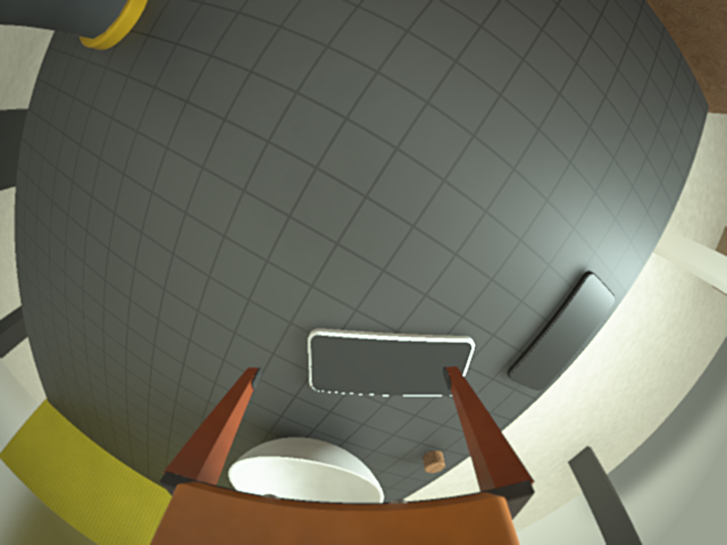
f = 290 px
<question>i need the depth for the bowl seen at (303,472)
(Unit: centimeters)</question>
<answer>34.5 cm</answer>
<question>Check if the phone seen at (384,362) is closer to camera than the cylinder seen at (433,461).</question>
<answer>Yes</answer>
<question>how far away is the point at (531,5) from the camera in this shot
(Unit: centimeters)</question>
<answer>14.2 cm</answer>
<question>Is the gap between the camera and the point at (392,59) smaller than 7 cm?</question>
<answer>No</answer>
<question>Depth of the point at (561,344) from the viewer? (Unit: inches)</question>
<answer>10.0 in</answer>
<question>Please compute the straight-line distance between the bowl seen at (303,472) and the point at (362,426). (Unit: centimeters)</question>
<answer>14.4 cm</answer>
